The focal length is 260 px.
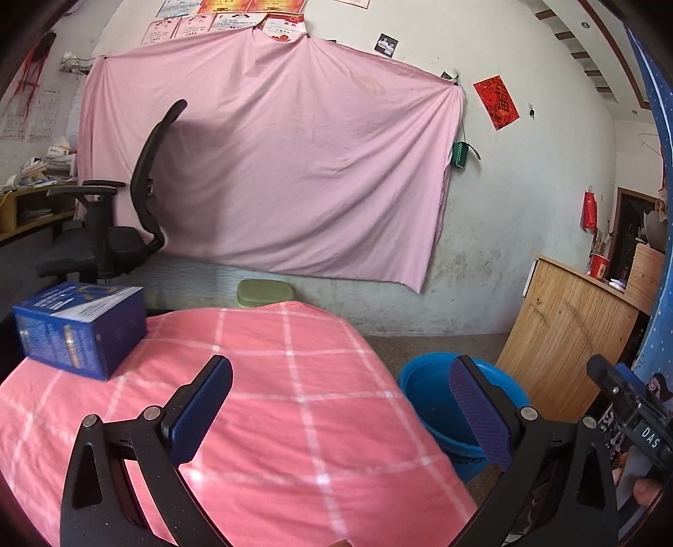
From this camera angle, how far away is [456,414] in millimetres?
513

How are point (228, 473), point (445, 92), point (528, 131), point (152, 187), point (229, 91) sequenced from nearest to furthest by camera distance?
point (228, 473), point (152, 187), point (229, 91), point (445, 92), point (528, 131)

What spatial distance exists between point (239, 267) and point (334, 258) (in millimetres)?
444

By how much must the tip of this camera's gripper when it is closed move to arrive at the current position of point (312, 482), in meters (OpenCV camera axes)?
(-0.020, 0.127, 0.034)

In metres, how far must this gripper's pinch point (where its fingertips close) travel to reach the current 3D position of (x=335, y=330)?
0.304

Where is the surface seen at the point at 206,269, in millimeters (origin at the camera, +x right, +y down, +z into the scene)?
(-614, -66, 1100)

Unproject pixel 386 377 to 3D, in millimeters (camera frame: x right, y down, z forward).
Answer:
(67, 127, 333)

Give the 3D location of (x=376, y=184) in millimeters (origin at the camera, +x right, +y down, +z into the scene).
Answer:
(172, -449, 1093)

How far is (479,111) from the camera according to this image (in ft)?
3.593

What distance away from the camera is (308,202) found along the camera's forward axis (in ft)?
3.504

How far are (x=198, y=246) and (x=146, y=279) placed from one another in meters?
0.373

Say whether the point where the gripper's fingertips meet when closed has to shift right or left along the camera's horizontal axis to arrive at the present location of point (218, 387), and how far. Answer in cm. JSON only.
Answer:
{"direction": "left", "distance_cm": 5.0}

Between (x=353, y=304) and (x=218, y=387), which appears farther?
(x=353, y=304)

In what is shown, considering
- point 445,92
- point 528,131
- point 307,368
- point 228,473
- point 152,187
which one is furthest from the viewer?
point 528,131

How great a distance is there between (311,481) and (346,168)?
111.6 cm

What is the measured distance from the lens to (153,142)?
537 millimetres

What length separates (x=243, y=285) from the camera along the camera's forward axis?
1034 mm

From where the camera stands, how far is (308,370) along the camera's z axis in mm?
316

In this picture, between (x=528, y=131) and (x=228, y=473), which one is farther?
(x=528, y=131)

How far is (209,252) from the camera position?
103.8 cm

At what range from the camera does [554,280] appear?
0.569m

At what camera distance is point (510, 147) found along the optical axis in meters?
1.213

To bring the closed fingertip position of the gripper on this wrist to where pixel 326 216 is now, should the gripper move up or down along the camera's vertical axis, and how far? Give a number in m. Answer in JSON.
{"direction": "up", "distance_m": 0.327}

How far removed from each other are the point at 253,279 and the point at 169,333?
2.675 ft

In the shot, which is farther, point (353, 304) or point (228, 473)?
point (353, 304)

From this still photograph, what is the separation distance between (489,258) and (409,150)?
880 millimetres

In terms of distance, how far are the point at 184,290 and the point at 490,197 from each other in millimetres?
1782
